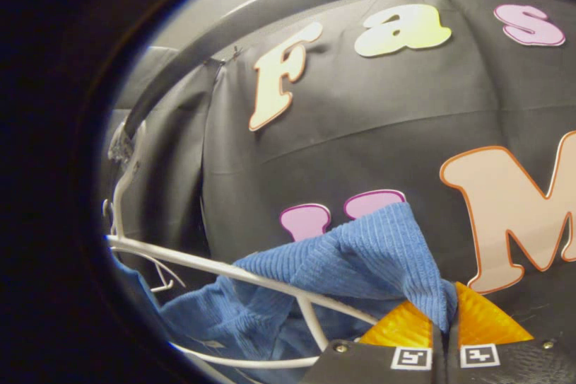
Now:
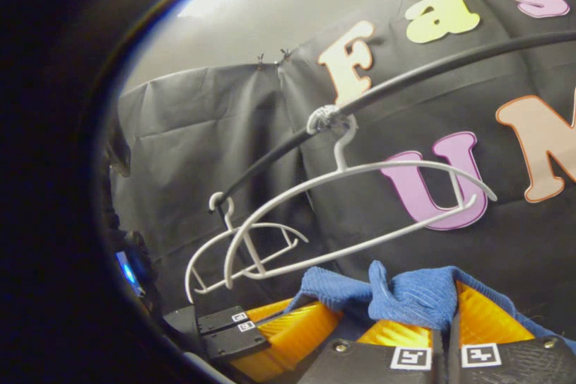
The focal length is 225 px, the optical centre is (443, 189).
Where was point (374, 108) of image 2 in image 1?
[286, 134]
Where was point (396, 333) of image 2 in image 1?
on the gripper
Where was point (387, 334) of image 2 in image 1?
on the gripper
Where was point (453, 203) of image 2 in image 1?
hidden
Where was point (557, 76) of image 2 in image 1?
[537, 122]
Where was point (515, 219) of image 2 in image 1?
hidden
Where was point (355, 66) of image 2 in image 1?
[283, 76]
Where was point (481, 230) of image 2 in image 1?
hidden
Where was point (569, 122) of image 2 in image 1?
[543, 189]
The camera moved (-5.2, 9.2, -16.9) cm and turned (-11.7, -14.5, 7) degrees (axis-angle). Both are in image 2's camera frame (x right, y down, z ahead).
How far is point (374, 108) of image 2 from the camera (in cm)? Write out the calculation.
Same point in image 1: (286, 134)
Lens distortion: too large to triangulate
Estimated depth ≈ 60.7 cm
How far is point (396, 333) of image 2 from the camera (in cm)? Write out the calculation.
Same point in image 1: it moves with the camera, so can't triangulate
Estimated depth ≈ 8.3 cm
